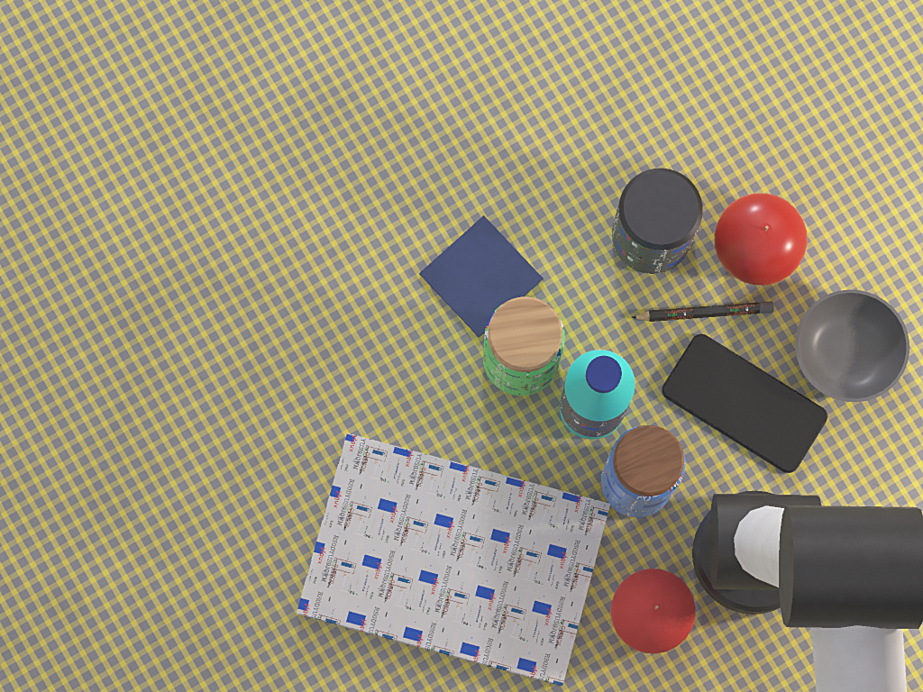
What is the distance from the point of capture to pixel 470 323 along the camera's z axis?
2.446m

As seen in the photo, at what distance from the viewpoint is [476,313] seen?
244.8 centimetres

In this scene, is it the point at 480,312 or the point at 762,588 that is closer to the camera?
the point at 762,588

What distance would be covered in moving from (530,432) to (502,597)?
0.155m

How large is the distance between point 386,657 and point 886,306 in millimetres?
550

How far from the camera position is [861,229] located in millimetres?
2469

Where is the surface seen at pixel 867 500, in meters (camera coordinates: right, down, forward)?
(0.366, 0.140, 2.424)

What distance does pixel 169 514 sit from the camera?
2.418 metres

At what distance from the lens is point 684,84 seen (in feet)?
8.177

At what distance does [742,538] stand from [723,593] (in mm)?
172

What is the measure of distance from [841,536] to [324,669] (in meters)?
0.736

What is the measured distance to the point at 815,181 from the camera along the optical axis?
247.7 centimetres

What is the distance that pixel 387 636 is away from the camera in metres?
2.384

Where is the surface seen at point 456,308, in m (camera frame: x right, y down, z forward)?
(-0.005, -0.034, 2.449)

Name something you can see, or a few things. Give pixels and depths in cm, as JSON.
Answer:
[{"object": "phone", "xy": [744, 403], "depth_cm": 243.1}, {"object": "jar", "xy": [523, 346], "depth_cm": 231.6}]

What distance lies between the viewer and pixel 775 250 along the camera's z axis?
238.9 centimetres
